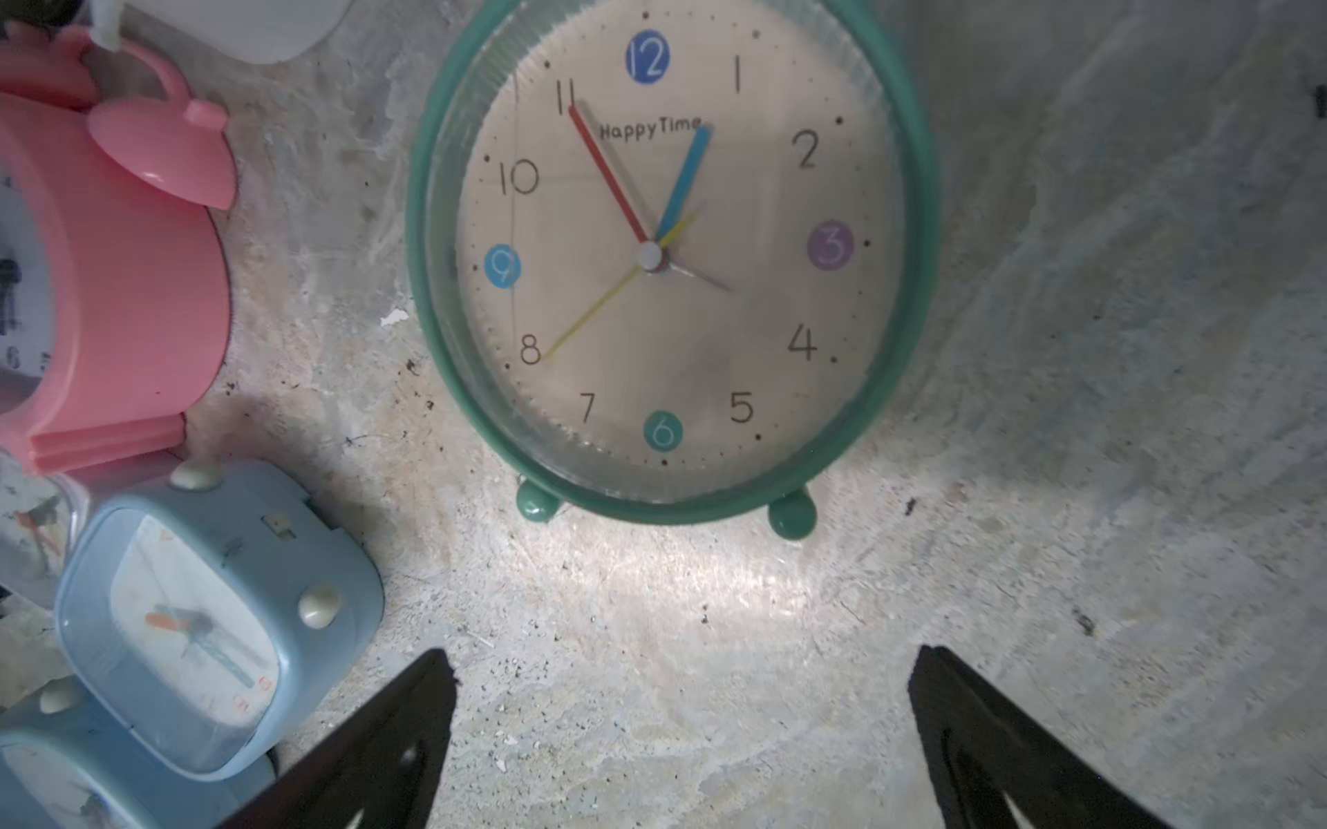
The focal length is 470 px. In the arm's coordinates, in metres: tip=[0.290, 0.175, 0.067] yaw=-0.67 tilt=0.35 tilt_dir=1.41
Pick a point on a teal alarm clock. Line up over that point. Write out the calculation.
Teal alarm clock: at (667, 251)
Where the gripper would land: (712, 535)
Offset right in the image: about -0.011 m
Offset up in the image: about 0.085 m
Image right, in the arm's axes = (cos(yaw), sin(yaw)) = (cos(-0.67), sin(-0.67)) = (0.784, -0.621)
Image up, in the arm's axes = (-sin(yaw), cos(yaw)) = (0.621, 0.784)
Move = offset right * image right + offset up * image up = -0.011 * (0.784, -0.621) + 0.085 * (0.621, 0.784) = (0.044, 0.073) m
Target = tip + move = (0.290, 0.175) + (0.044, 0.073) = (0.334, 0.248) m
Length of the move = sqrt(0.044^2 + 0.073^2) = 0.085 m
Lined up to begin with (within 0.02 m)? 0.085 >= 0.02, so no
